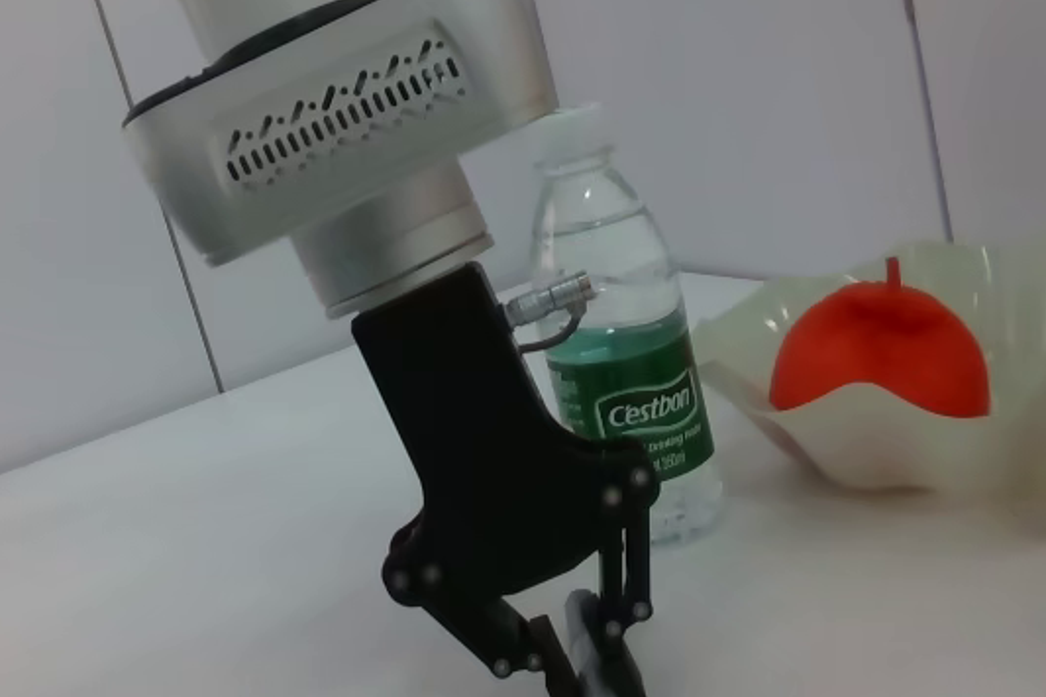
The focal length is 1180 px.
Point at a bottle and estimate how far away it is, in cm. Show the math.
Pixel: (623, 374)
Edges: (568, 111), (660, 543)
Apparent size = sqrt((660 - 568)^2 + (543 - 111)^2) = 442 px
True size: about 17.3 cm
Distance from the camera = focal length * true size / apparent size = 1180 * 17.3 / 442 = 46.2 cm
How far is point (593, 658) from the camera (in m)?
0.375
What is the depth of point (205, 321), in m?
0.903
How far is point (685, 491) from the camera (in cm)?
46.5
